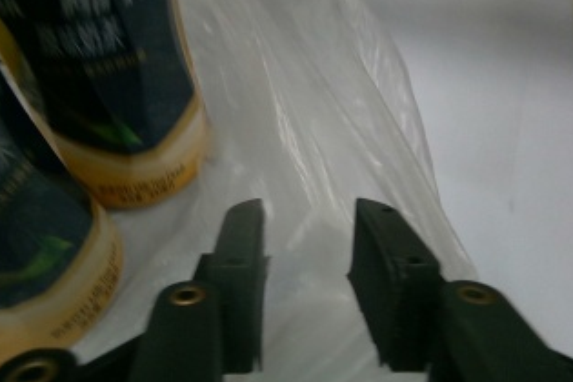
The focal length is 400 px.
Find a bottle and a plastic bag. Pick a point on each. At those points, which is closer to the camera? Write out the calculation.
Bottle: pixel (100, 40), depth ≈ 9.6 cm
Plastic bag: pixel (321, 144), depth ≈ 17.3 cm
Comparison: 9.6 < 17.3
Closer: bottle
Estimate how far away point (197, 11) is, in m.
0.219
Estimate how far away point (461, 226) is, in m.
0.158
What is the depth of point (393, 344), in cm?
7.6
